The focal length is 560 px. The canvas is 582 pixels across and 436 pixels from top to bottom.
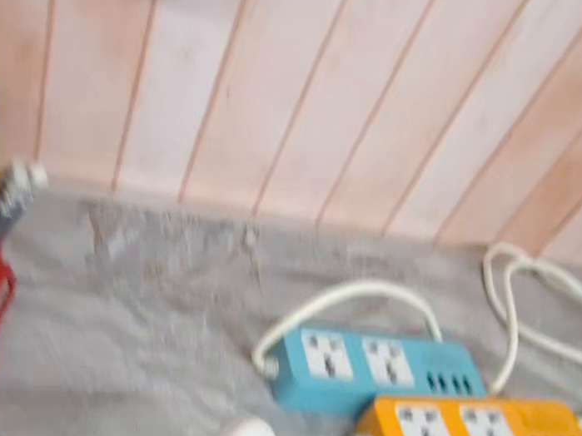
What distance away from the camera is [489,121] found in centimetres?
57.2

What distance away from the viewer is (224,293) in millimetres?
441

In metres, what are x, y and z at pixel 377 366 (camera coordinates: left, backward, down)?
(-0.058, -0.409, 0.101)

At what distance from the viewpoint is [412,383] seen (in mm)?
411

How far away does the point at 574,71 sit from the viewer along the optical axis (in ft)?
1.84

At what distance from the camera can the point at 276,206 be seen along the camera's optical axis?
57.0cm

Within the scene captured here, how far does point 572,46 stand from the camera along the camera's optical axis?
546 mm

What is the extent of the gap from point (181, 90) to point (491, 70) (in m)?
0.27

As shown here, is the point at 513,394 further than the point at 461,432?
Yes

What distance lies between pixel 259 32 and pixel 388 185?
20.8 centimetres

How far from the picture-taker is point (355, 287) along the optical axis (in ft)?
1.54

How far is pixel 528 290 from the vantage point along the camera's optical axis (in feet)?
2.01

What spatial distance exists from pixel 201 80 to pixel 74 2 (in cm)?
11.3

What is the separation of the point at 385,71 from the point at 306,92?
67 mm

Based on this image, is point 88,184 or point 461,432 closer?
point 461,432

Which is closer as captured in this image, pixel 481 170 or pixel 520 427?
pixel 520 427

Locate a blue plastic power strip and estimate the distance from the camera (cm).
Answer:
(372, 369), 40.5 cm

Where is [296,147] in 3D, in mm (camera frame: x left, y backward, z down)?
(0, -535, -58)
